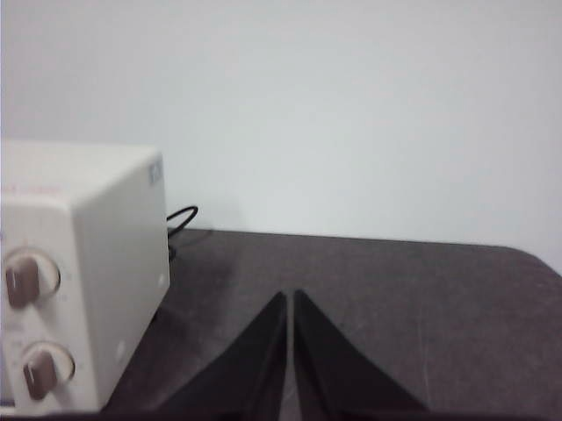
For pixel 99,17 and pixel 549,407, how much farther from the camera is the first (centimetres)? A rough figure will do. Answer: Around 26 cm deeper.
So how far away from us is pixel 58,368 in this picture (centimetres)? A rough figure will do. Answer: I'd say 29 cm.
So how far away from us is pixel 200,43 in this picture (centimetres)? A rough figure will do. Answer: Somewhere near 65 cm.
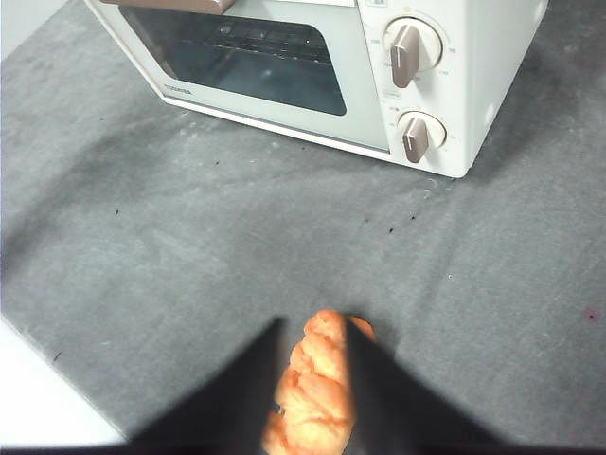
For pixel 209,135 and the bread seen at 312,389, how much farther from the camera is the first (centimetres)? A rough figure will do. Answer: Around 21 cm deeper.
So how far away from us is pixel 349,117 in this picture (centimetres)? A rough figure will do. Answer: I'd say 35 cm.
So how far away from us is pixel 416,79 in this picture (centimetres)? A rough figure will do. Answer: Somewhere near 27 cm.
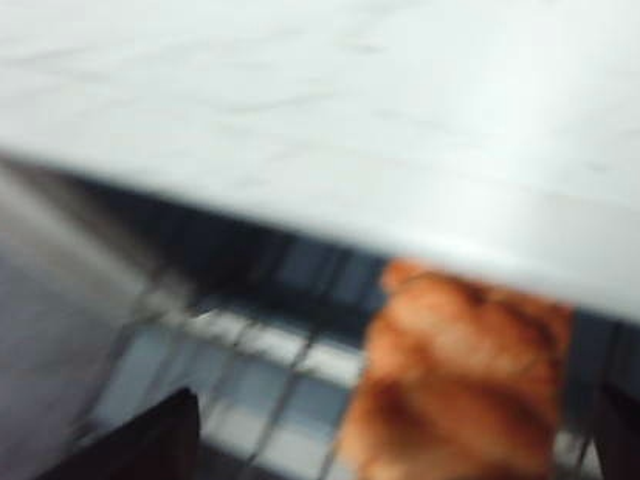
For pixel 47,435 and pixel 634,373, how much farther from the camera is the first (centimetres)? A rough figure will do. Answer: Around 9 cm deeper.
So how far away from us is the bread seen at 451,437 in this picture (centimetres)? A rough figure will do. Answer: I'd say 16 cm.
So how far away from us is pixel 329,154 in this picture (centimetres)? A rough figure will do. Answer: Somewhere near 11 cm.
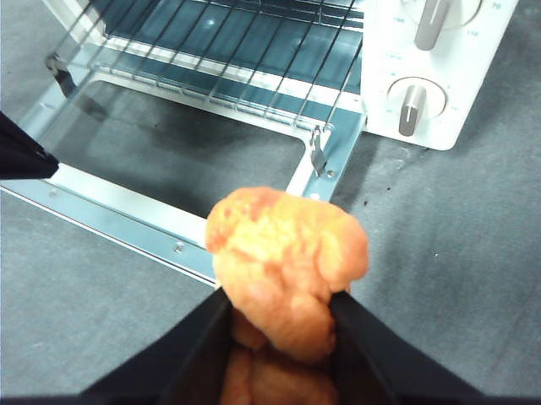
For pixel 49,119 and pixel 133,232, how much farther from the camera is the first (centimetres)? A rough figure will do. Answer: Around 7 cm deeper.
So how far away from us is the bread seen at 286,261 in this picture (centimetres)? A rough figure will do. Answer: I'd say 10 cm.
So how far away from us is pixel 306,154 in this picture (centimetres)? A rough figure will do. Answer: Somewhere near 29 cm.
